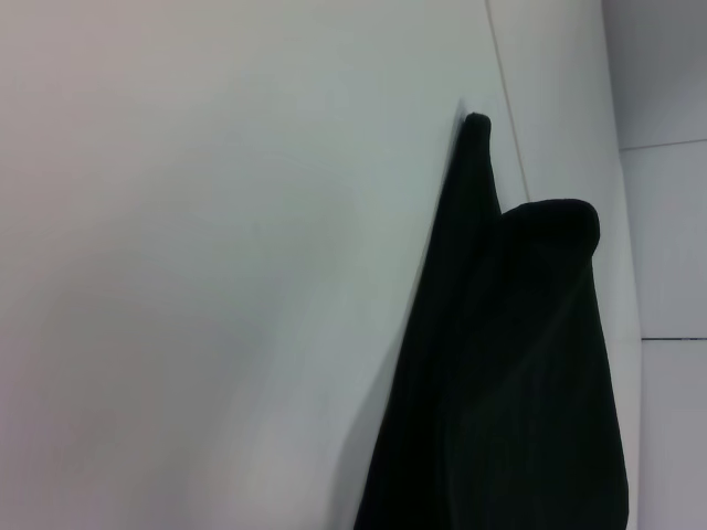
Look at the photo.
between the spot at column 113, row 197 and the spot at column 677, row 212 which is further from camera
the spot at column 677, row 212
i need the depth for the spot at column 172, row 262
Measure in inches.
5.2 in
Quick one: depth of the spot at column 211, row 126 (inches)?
5.7 in
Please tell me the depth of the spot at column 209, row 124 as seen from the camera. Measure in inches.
5.7 in
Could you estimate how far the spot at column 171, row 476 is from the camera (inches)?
5.0 in
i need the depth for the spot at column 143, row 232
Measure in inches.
4.9 in
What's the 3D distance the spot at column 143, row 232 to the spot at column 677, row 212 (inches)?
43.0 in
